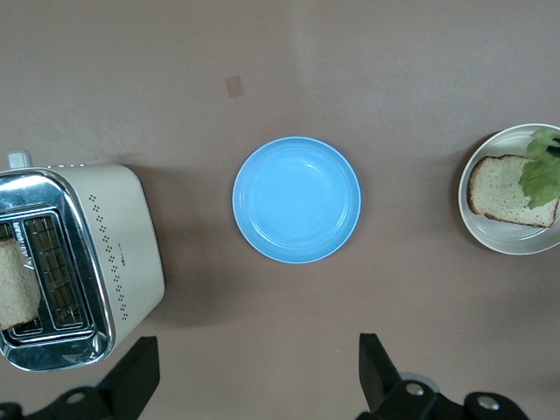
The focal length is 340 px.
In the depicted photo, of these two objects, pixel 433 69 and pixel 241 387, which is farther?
pixel 241 387

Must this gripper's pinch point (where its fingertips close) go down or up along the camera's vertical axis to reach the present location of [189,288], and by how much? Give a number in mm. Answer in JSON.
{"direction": "down", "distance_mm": 67}

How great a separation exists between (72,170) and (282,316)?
15.26 inches

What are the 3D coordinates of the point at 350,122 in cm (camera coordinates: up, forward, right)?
(14.0, 52.4, 10.5)

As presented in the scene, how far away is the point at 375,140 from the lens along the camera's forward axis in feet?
1.73

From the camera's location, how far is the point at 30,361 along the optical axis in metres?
0.42

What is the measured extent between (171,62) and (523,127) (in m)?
0.54

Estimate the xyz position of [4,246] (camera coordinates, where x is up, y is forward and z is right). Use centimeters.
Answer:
(-3.8, 39.2, -32.4)

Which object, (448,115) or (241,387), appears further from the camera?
(241,387)

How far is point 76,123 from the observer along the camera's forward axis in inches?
21.54

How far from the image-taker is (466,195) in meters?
0.52

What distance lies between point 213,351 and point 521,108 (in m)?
0.64

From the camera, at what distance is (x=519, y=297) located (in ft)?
1.83

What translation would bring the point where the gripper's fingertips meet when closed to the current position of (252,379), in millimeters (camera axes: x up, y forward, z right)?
(-238, 447, -45)

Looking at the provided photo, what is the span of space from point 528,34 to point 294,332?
0.58m

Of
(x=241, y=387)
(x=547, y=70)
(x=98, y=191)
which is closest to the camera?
(x=98, y=191)

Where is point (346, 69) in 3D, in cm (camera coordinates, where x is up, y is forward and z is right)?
(21.8, 51.1, 9.6)

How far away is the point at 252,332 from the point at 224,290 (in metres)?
0.09

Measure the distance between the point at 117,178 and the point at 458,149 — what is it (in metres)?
0.52

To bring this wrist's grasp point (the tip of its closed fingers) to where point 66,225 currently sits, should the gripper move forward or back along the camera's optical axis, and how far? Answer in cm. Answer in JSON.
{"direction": "forward", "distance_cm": 22.2}

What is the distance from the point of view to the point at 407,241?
551mm

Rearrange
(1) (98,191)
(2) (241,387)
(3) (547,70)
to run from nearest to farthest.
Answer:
(1) (98,191)
(3) (547,70)
(2) (241,387)

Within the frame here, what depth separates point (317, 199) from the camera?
1.767ft

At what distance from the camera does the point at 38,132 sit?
0.55 meters

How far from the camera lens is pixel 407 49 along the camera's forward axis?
0.50 metres

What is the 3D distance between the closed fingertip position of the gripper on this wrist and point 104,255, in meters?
0.32
